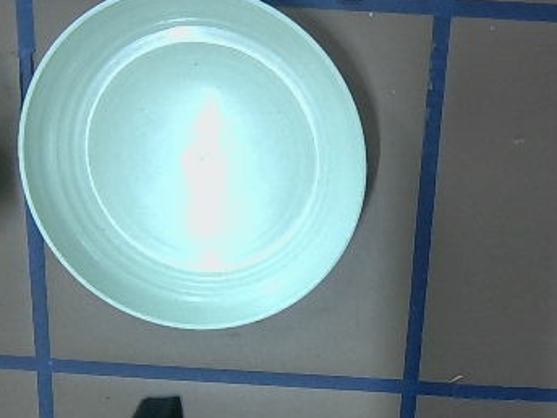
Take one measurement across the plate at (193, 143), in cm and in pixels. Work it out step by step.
Actual size ≈ 19.7 cm
Opposite edges: (20, 156), (365, 156)
Apparent size = 365 − 20 = 345 px
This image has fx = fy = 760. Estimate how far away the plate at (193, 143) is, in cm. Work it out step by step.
Depth = focal length × actual size / apparent size = 760 × 19.7 / 345 = 43.4 cm
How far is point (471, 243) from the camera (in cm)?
46.6
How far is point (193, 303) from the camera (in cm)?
46.6
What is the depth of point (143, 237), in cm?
46.3
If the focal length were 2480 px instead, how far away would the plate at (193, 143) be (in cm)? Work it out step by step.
Depth = focal length × actual size / apparent size = 2480 × 19.7 / 345 = 141.6 cm
